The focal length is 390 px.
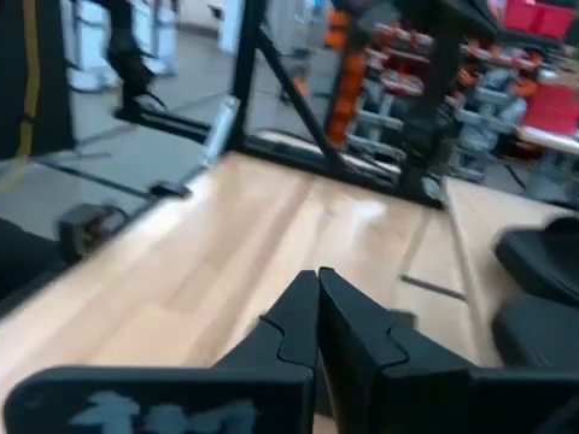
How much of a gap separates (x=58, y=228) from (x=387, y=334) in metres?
0.41

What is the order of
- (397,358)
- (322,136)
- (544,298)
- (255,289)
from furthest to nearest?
(322,136)
(255,289)
(544,298)
(397,358)

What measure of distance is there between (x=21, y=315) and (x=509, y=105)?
2.13m

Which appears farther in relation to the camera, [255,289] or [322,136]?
[322,136]

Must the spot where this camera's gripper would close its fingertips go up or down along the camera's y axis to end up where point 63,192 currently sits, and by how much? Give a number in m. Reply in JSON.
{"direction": "up", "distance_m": 0.138}

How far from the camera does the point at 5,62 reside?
5.761 ft

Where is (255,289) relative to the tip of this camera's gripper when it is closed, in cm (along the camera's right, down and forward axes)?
(-4.5, 6.1, 31.4)

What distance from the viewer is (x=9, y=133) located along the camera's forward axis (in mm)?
1879

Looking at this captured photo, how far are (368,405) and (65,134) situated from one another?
250.0 centimetres

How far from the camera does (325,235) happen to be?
0.55m

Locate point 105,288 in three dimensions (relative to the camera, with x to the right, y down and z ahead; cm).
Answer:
(-18.3, 7.1, 37.9)

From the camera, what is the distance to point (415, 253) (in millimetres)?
559

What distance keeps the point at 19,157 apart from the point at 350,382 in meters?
2.39

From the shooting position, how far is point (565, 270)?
0.23m

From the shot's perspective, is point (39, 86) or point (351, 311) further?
point (39, 86)

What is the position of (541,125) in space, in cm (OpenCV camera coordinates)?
(127.9, -46.3, 200.6)

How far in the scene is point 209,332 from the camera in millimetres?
358

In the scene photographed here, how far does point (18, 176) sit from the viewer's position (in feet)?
6.14

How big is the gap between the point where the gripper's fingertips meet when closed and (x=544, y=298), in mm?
173

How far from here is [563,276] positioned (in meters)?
0.22

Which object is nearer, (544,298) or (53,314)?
(544,298)

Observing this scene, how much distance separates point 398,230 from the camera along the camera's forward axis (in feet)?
2.00

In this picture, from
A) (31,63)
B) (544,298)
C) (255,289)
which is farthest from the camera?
(31,63)

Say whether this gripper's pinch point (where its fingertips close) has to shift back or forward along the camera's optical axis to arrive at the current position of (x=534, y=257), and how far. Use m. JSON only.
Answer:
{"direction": "forward", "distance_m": 0.129}

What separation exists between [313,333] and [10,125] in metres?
2.33

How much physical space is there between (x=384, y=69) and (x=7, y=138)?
2.00 metres

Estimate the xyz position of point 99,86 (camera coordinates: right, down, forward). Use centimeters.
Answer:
(-158.8, -109.3, 318.4)
